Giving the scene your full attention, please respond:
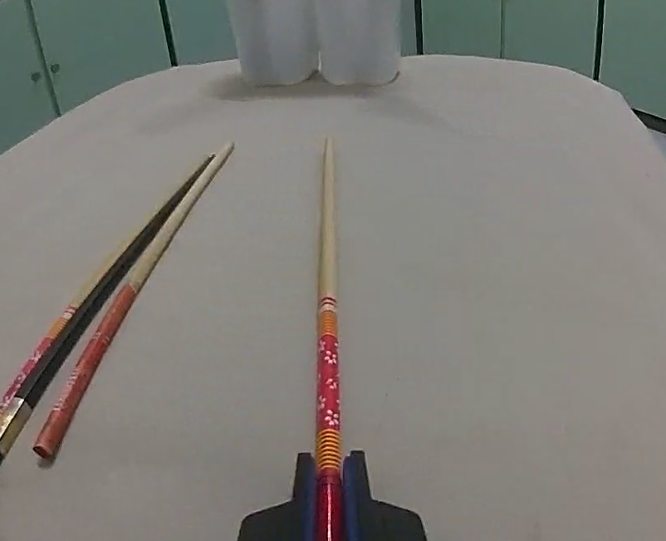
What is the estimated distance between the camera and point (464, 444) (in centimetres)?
13.0

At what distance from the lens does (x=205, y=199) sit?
265 mm

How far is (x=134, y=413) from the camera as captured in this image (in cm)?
14.8

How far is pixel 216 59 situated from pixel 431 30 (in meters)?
1.22

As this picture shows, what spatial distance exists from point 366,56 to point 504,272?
285mm

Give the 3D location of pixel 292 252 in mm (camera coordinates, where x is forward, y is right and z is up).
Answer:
(214, -17, 8)

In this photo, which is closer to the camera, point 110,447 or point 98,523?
point 98,523

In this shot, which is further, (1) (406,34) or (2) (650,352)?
(1) (406,34)

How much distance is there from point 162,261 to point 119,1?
1.54 metres

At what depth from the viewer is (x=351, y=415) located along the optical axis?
142 millimetres

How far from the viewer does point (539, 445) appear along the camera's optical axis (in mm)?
126

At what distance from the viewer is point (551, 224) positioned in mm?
219

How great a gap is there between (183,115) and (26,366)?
292mm

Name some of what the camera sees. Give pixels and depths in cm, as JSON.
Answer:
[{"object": "floral chopstick", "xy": [329, 303], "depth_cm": 18.0}]

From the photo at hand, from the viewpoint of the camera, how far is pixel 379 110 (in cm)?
36.2

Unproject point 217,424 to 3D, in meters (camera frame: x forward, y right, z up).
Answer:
(0.142, -0.034, -0.045)

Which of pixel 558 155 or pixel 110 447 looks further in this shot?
pixel 558 155

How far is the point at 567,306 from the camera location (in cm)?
17.3
